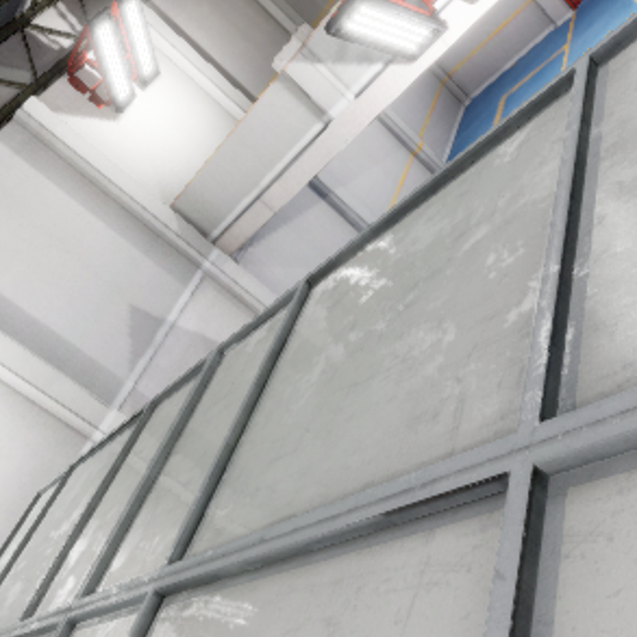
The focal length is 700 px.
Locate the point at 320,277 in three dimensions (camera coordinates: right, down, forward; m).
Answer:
(0.01, -0.22, 4.05)

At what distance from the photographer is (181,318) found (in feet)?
39.6

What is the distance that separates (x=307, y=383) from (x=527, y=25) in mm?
20074

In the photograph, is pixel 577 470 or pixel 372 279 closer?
pixel 577 470

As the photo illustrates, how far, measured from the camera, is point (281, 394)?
10.7 feet

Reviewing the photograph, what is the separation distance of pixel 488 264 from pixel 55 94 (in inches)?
471

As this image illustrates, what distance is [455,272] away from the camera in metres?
2.60

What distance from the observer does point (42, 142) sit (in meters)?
11.9

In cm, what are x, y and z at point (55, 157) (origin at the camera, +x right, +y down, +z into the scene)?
(-444, -265, 1195)

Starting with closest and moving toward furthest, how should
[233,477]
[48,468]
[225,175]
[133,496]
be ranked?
[233,477], [133,496], [48,468], [225,175]

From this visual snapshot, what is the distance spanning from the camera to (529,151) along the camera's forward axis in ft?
9.26

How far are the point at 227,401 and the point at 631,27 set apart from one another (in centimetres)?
260

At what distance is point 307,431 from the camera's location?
8.91 feet

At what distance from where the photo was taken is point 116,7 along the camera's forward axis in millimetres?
12882

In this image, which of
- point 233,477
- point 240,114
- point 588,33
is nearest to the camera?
point 233,477

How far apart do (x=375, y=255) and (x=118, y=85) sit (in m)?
10.9

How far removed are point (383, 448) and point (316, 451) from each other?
1.47 ft

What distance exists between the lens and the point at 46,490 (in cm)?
739

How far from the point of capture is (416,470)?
1808mm

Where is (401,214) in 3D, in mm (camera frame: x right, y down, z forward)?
(415, -510, 3594)

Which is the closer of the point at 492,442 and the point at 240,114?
the point at 492,442

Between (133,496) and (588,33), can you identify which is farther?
(588,33)

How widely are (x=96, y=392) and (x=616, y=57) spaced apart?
9.20 m
